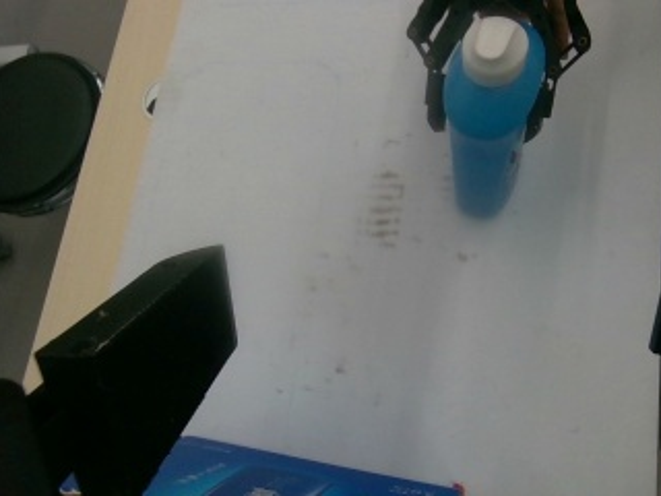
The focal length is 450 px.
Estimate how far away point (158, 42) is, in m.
0.525
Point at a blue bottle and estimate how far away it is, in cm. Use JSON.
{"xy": [494, 77], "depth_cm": 22.2}
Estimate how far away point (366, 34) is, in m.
0.458
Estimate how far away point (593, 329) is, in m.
0.366
